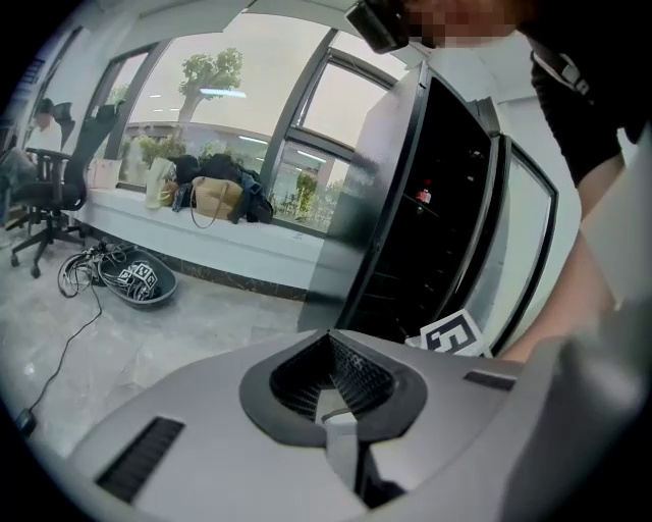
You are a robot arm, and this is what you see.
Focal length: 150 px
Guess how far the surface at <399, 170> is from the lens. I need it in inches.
10.7 in.
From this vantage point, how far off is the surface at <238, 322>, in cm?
65.7 cm.
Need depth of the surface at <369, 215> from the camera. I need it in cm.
34.0 cm.
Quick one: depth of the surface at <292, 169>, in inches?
39.7 in.
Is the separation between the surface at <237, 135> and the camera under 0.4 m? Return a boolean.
False
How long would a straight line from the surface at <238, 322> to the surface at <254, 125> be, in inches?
50.3 in.
